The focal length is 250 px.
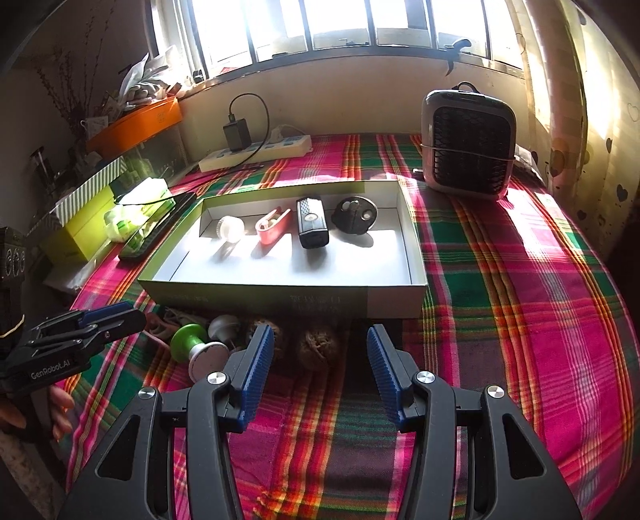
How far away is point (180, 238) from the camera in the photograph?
0.248 meters

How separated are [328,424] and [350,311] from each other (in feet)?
0.249

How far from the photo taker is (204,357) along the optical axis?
0.136 metres

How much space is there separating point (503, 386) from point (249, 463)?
16.7cm

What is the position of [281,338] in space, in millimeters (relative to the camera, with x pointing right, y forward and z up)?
(-23, 147, -43)

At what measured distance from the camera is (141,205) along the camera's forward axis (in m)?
0.343

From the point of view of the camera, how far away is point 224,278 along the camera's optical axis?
0.223 meters

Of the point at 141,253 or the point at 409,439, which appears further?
the point at 141,253

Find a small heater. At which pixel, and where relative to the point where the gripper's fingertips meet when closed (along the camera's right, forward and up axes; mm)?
[468,144], offset (167, 82, 175)

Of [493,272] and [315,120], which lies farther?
[315,120]

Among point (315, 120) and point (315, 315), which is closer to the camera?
point (315, 315)

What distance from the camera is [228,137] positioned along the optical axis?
1.475 ft

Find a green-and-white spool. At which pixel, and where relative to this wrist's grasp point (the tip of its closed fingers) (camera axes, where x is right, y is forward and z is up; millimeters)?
(196, 344), offset (-83, 18, -15)

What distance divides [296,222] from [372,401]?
199 mm

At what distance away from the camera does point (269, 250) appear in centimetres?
24.2

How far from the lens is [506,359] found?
12.5 centimetres

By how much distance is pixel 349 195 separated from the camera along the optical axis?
0.260 m

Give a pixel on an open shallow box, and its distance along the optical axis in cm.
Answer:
(260,298), 16.9 cm

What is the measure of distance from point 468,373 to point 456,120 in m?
0.247

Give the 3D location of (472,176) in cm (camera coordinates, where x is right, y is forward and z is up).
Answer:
(18.1, 23.3, 10.8)
